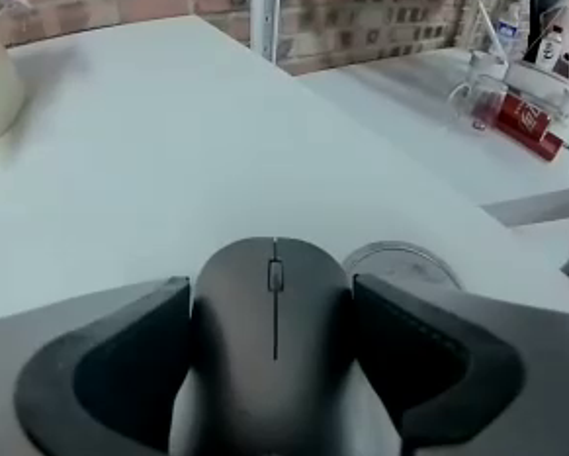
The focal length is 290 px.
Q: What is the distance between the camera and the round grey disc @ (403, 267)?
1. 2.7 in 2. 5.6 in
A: 2
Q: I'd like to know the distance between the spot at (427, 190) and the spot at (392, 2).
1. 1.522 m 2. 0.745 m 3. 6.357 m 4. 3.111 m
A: 2
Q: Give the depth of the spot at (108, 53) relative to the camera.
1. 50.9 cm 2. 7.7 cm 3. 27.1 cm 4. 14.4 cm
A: 3
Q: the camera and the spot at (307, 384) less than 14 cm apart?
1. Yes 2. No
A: 1
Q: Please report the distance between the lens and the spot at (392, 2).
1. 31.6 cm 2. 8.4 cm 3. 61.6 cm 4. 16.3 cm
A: 3
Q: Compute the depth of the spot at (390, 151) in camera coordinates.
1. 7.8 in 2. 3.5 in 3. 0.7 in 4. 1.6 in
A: 1
